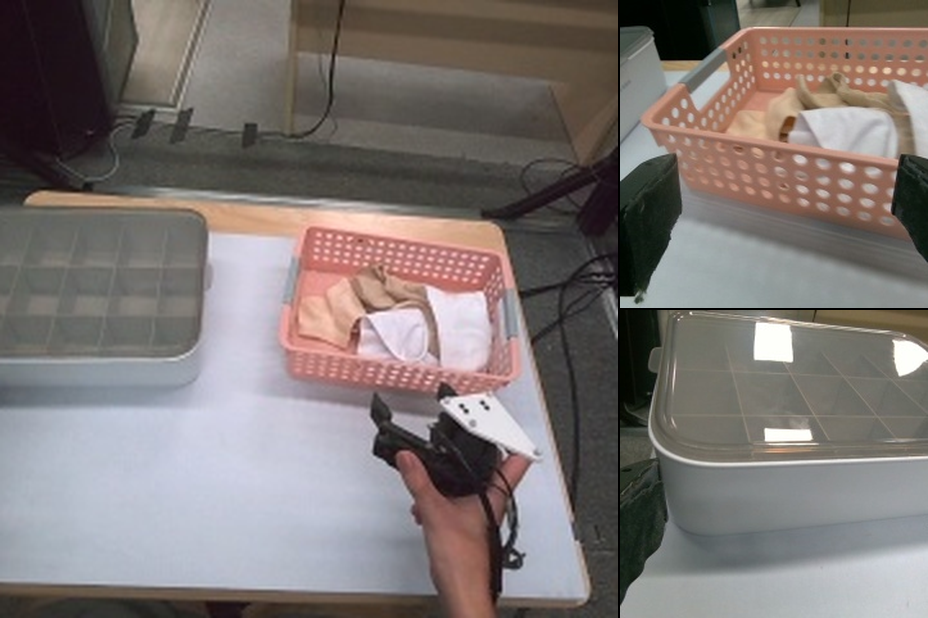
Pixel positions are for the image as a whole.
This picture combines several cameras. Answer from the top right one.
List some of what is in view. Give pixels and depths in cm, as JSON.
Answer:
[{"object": "basket", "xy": [825, 173], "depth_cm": 18.2}]

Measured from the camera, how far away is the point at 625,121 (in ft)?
1.10

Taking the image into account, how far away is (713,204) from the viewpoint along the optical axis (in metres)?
0.25

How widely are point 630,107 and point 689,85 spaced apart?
0.428ft

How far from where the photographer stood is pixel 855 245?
208 millimetres

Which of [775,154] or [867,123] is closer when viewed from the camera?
[775,154]

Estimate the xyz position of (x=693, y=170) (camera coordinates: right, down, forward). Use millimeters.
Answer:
(-69, 14, 236)

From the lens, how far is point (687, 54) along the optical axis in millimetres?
1487

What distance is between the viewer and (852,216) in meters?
0.20

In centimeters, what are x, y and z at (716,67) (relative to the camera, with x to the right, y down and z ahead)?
(-6.1, -9.3, 29.6)

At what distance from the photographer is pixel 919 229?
0.274 ft

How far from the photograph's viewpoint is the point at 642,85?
360 millimetres

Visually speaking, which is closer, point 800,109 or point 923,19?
point 800,109

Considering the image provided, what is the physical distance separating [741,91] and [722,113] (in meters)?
0.05

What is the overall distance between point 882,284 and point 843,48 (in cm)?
24.8

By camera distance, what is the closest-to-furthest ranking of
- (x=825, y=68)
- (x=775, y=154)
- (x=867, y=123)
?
(x=775, y=154), (x=867, y=123), (x=825, y=68)

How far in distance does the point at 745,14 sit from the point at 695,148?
3.21m

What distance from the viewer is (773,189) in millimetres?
215
